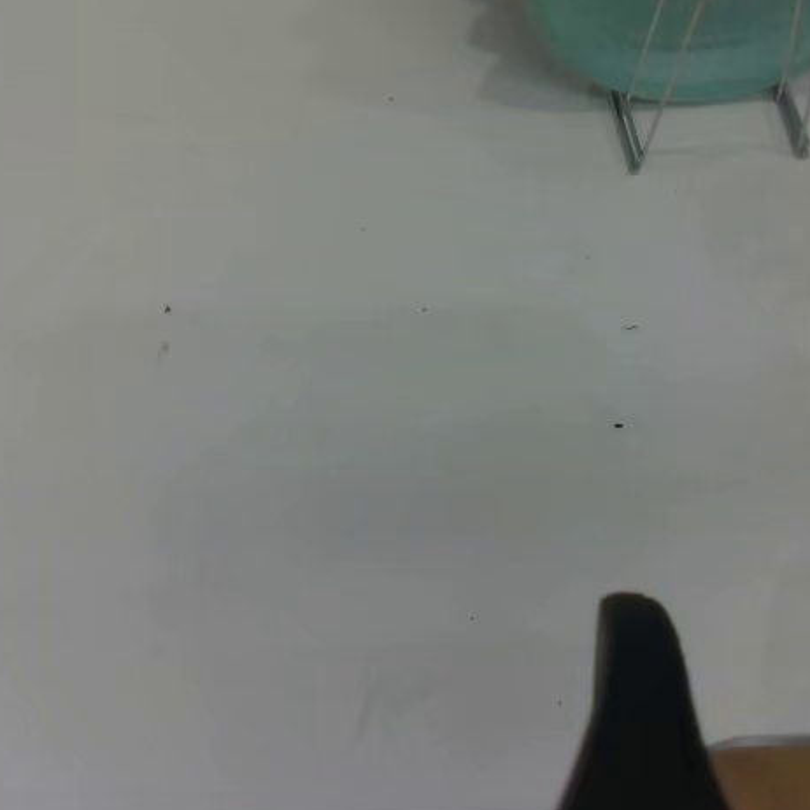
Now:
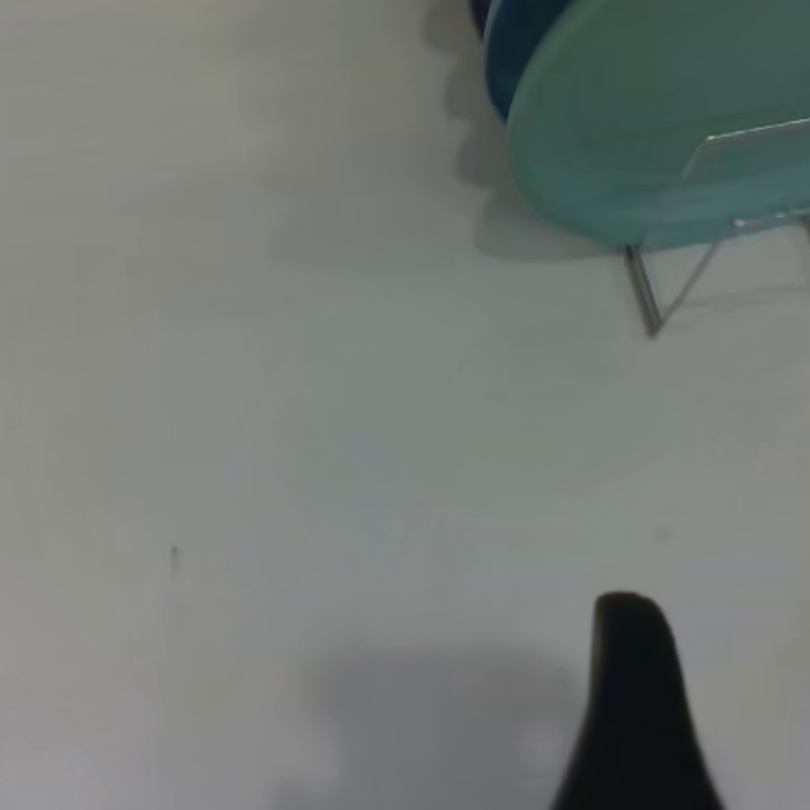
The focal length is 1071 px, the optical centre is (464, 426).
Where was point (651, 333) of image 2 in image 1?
[632, 172]
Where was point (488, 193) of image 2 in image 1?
[496, 56]
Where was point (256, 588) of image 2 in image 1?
[245, 339]
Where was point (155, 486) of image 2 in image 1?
[163, 250]
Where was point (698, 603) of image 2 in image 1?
[659, 386]
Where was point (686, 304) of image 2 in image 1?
[662, 149]
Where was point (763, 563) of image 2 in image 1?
[722, 358]
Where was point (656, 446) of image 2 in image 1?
[630, 257]
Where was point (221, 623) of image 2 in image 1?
[208, 365]
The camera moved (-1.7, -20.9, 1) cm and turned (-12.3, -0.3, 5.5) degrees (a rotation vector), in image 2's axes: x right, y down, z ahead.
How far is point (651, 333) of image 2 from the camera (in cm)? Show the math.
Match in image 1: (632, 172)
Lens distortion: small
Without the rotation = (632, 172) rotated by (12.3, 0.3, -5.5) degrees = (613, -105)
Parallax in y = -105 − 333 = -438 px
Pixels from centre = -105 − 426 = -531 px
Depth = (focal length × move down − pixels from centre × move ahead) / parallax = (1071 × (-20.9) − (-531) × 1) / (-438) = (-22383.9 − (-531)) / (-438) = -21852.9 / (-438) = 49.9 cm
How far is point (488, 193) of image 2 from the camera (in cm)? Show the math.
Match in image 1: (496, 56)
Lens distortion: small
Without the rotation = (496, 56) rotated by (12.3, 0.3, -5.5) degrees = (454, -228)
Parallax in y = -228 − 193 = -421 px
Pixels from centre = -228 − 426 = -654 px
Depth = (focal length × move down − pixels from centre × move ahead) / parallax = (1071 × (-20.9) − (-654) × 1) / (-421) = (-22383.9 − (-654)) / (-421) = -21729.9 / (-421) = 51.6 cm
